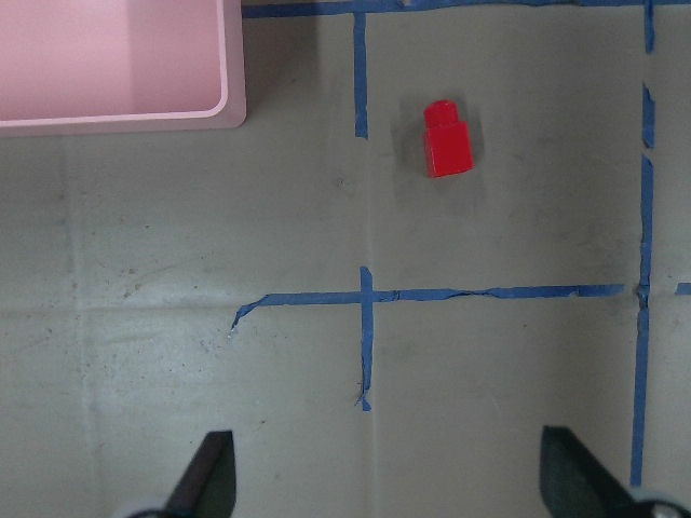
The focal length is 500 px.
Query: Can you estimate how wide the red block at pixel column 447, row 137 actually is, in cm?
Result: About 3.4 cm, judging by the image.
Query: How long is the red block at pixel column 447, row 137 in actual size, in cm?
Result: Roughly 6.0 cm at its longest.
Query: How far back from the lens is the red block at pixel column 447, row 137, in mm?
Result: The red block at pixel column 447, row 137 sits about 387 mm away.
